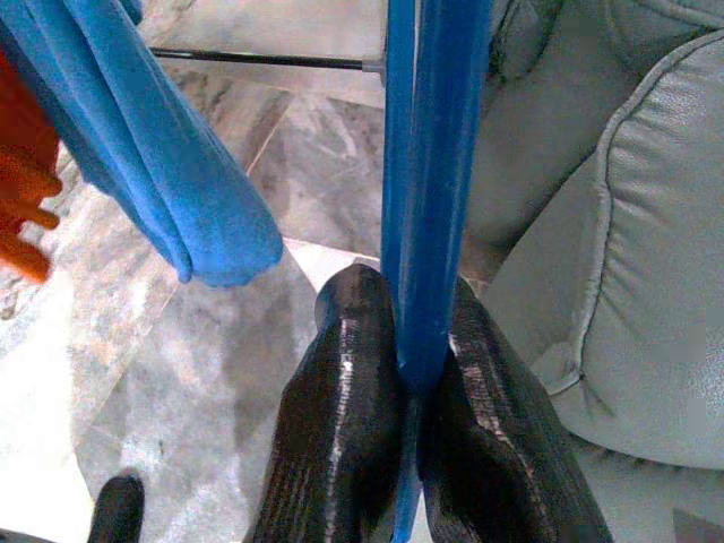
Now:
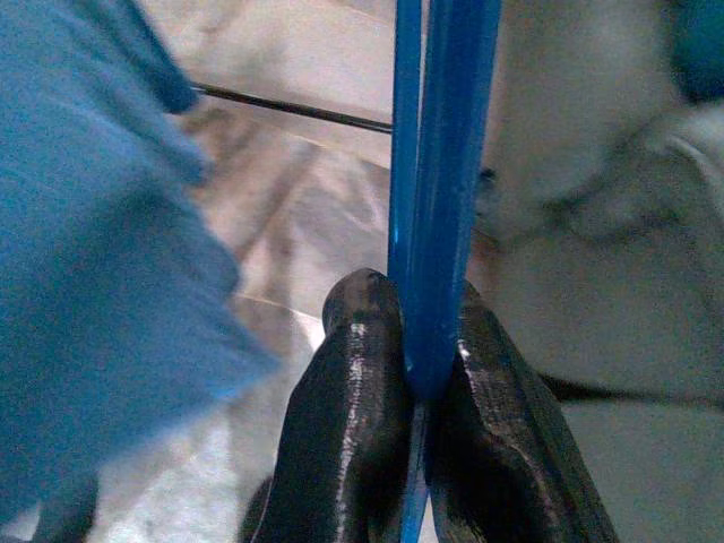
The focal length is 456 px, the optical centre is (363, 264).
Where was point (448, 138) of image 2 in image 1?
on the gripper
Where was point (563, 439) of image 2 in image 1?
on the gripper
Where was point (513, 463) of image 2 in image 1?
on the gripper
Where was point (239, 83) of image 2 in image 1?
[211, 48]
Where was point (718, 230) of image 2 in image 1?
out of view
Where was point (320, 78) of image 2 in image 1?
[284, 33]
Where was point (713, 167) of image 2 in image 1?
out of view
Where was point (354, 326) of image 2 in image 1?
on the gripper
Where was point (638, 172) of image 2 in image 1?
out of view
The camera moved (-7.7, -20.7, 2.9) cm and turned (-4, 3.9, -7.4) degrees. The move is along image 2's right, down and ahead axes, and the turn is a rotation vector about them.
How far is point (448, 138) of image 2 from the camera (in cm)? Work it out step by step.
Match in image 1: it moves with the camera, so can't triangulate
Estimated depth ≈ 5.4 cm
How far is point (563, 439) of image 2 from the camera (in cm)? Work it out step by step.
Match in image 1: it moves with the camera, so can't triangulate
Estimated depth ≈ 5.9 cm
